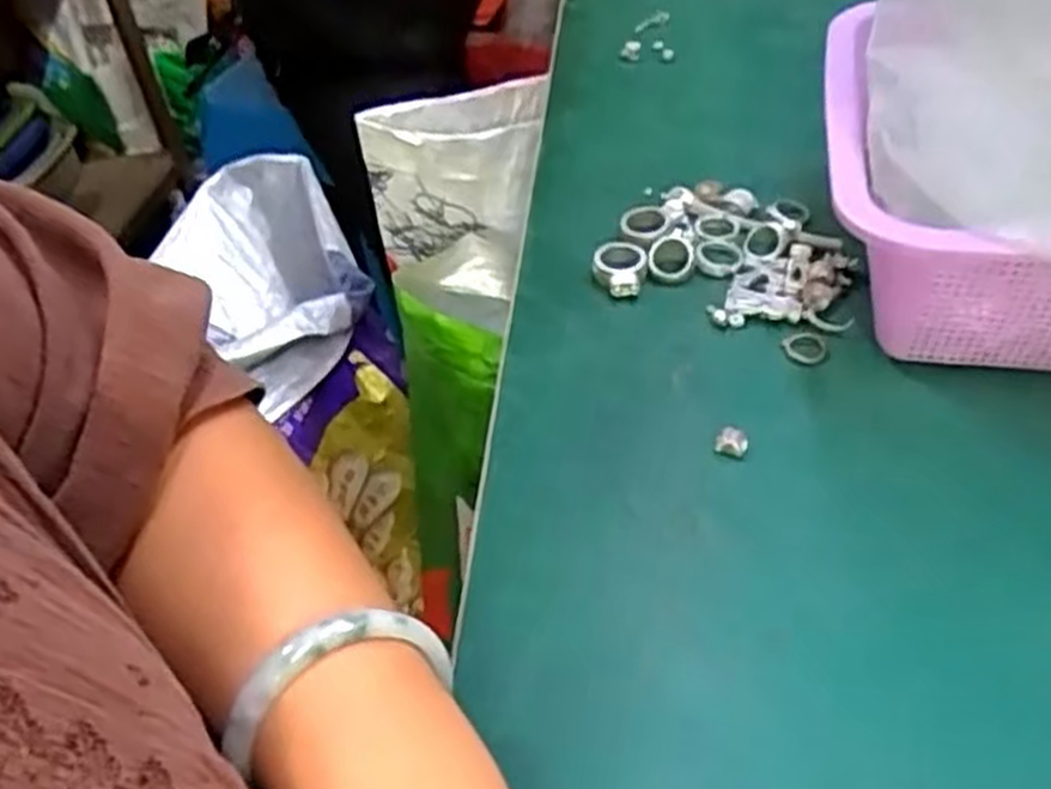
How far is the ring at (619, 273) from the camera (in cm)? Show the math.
Edge pixels: (619, 240), (619, 299)
Actual size ≈ 2.9 cm
Size in the image = 299 - 240 = 59 px
Focal length ≈ 930 px
Distance = focal length · actual size / size in the image = 930 · 2.9 / 59 = 45.7 cm
